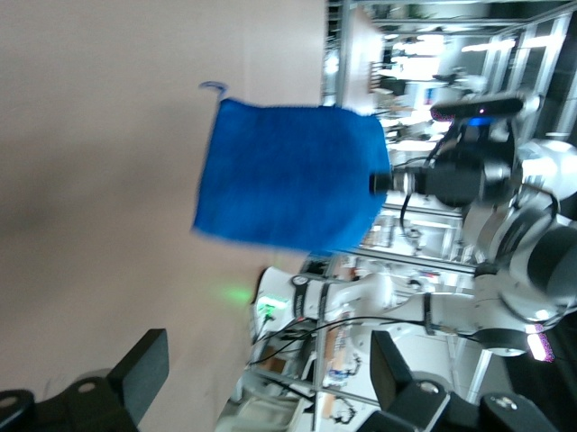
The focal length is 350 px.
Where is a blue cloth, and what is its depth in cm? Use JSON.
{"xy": [289, 168], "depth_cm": 31.5}
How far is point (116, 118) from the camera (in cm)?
43.4
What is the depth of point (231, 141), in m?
0.327
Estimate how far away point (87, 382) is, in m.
0.111
